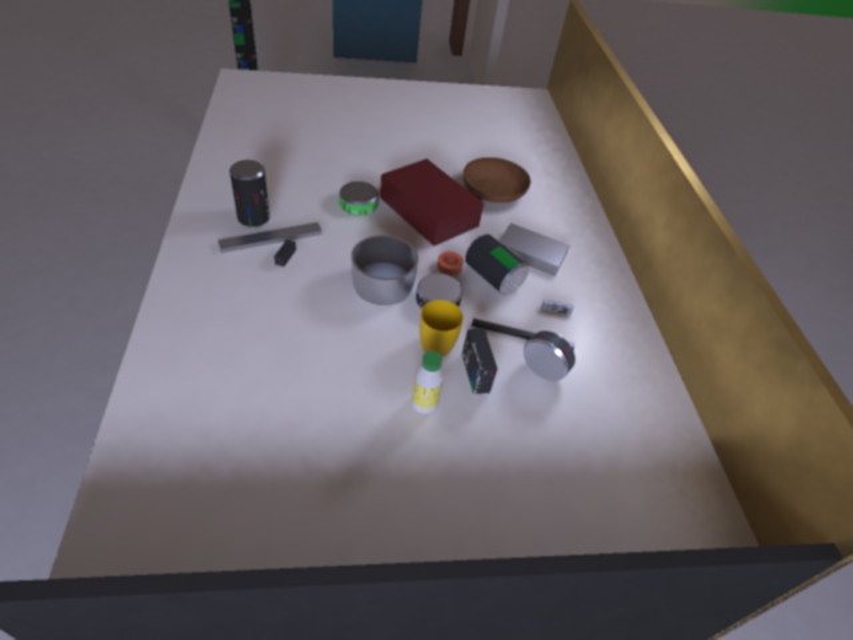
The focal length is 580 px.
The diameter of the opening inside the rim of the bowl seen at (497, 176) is 15 cm.
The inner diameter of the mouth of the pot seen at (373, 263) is 11 cm.
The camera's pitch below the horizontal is 47°.
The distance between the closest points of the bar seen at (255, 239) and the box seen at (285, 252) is 2 cm.
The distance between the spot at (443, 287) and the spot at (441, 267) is 8 cm.
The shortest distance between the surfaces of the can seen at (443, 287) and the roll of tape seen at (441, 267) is 3 cm.
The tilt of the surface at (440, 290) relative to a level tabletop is 0°.
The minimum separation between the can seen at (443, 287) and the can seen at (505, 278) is 5 cm.
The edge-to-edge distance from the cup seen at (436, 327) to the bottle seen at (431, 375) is 7 cm.
